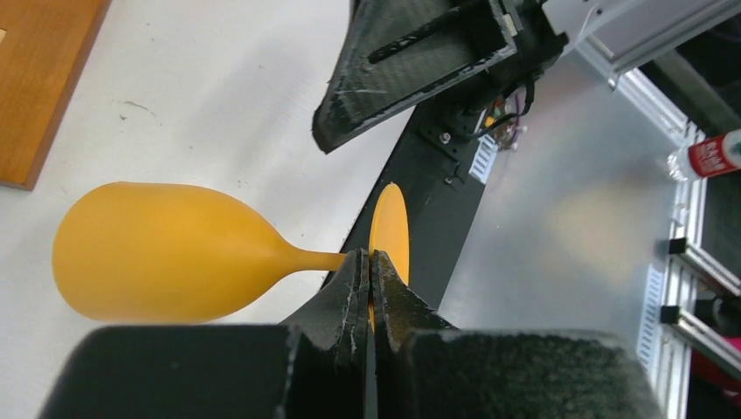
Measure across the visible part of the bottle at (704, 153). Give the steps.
Actual size ≈ 6.1 cm
Opposite edges: (701, 141), (711, 175)
Size in the image = √((711 - 701)² + (175 - 141)²) = 35 px
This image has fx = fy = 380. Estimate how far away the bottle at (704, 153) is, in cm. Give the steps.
Depth = focal length · actual size / size in the image = 380 · 6.1 / 35 = 66.2 cm
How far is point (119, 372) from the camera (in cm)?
3.1
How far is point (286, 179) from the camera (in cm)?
38.5
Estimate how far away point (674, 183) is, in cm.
69.0
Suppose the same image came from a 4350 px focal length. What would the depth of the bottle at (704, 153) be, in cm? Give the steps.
Depth = focal length · actual size / size in the image = 4350 · 6.1 / 35 = 758.1 cm
